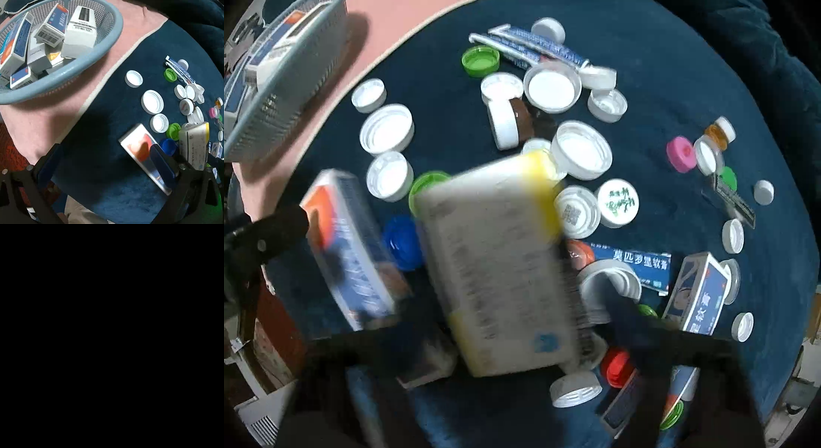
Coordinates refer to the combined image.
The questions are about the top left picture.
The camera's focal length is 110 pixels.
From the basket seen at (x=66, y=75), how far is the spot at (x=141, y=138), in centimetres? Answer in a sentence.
The spot at (x=141, y=138) lies at a distance from the basket seen at (x=66, y=75) of about 11.8 centimetres.

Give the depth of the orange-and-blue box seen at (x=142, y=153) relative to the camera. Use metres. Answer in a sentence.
The orange-and-blue box seen at (x=142, y=153) is at a depth of 0.133 metres.

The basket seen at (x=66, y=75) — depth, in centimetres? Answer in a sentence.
The basket seen at (x=66, y=75) lies at roughly 8.5 centimetres from the camera.

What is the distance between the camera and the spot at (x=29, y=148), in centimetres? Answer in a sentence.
The spot at (x=29, y=148) lies at roughly 12.1 centimetres from the camera.

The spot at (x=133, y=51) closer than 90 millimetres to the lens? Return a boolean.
False

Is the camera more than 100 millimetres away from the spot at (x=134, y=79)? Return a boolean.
True

